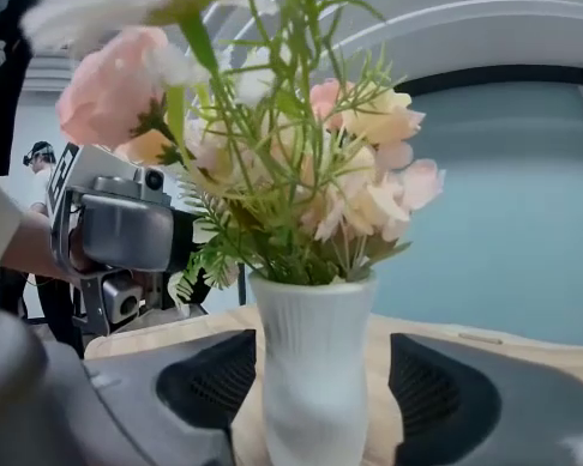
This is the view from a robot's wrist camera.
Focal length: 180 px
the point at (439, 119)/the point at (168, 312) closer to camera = The point at (439, 119).
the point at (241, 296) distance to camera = 186.2 cm.
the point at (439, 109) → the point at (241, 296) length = 217.8 cm.
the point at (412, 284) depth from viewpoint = 73.7 cm.
